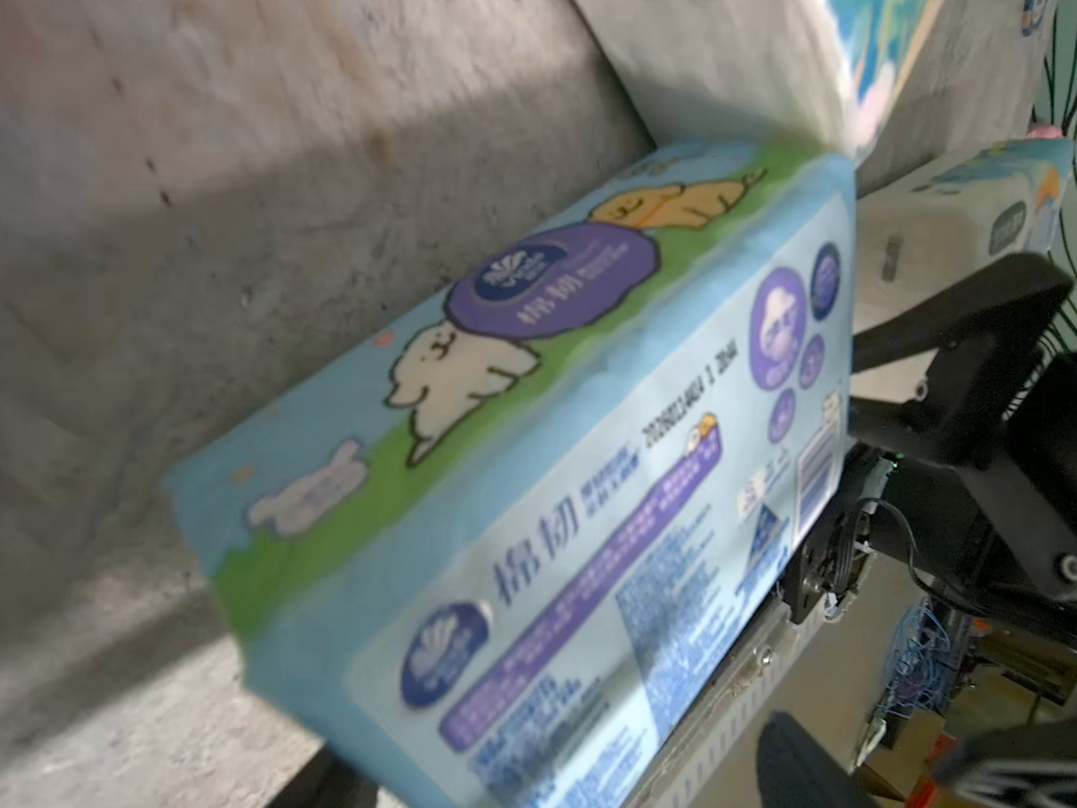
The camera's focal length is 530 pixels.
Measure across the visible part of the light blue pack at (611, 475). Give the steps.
Real span ≈ 10.2 cm
Edge pixels: (413, 311), (762, 600)
Apparent span = √((762 − 413)² + (600 − 311)²) = 453 px
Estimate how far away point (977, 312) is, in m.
0.150
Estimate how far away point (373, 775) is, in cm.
6.9
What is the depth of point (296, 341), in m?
0.102
